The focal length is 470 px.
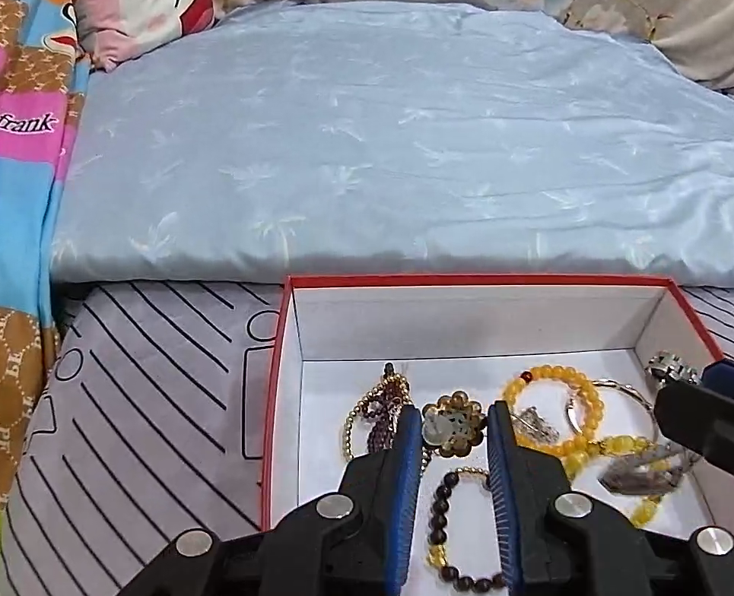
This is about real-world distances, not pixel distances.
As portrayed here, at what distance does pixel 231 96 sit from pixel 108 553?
1.522 ft

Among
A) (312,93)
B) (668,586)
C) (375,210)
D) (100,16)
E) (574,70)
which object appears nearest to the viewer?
(668,586)

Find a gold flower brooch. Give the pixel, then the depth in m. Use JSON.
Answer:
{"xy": [452, 423], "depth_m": 0.126}

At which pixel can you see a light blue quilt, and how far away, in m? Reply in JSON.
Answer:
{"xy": [437, 137], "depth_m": 0.429}

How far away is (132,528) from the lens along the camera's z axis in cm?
19.4

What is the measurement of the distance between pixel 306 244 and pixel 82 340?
17.2cm

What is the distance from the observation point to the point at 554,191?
0.37m

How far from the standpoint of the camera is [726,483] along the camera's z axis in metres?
0.18

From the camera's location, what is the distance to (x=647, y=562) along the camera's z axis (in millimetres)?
58

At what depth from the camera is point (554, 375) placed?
0.870ft

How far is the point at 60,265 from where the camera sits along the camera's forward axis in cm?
29.2

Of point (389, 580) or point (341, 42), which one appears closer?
point (389, 580)

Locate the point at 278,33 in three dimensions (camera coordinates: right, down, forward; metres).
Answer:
(-0.172, -0.453, 0.713)

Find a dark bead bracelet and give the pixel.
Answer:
[449, 532]

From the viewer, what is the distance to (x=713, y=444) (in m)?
0.09

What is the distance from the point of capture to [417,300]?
0.815 feet

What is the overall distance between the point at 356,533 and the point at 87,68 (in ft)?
2.44

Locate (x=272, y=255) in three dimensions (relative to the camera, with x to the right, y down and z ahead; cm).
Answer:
(-6.2, -2.7, 29.9)

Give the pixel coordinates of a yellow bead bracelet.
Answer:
(555, 391)

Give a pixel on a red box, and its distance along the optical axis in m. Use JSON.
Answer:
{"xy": [483, 283], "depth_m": 0.243}

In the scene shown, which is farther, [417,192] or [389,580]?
[417,192]

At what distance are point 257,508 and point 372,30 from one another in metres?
0.81
